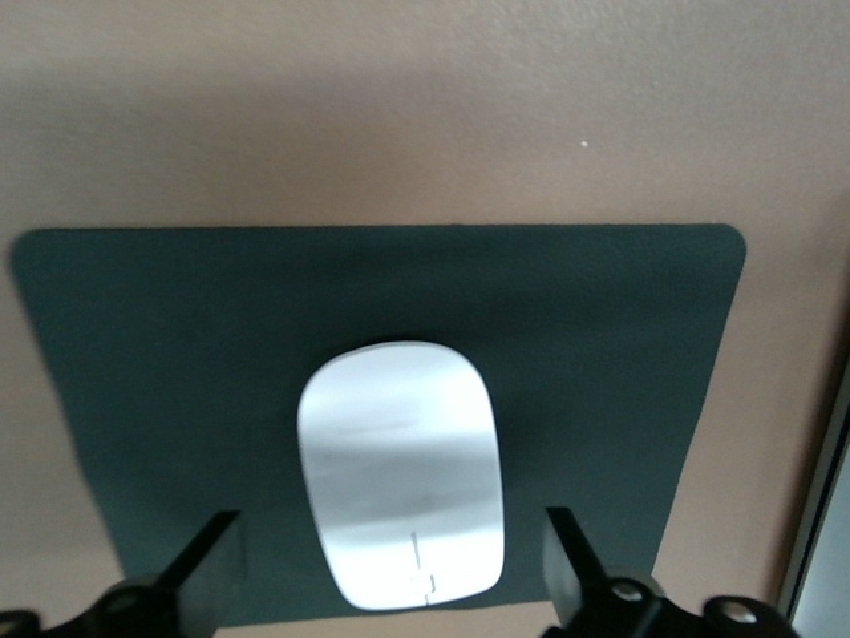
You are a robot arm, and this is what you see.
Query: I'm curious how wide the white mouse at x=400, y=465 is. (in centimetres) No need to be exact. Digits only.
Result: 6
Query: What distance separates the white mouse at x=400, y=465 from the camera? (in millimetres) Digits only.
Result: 153
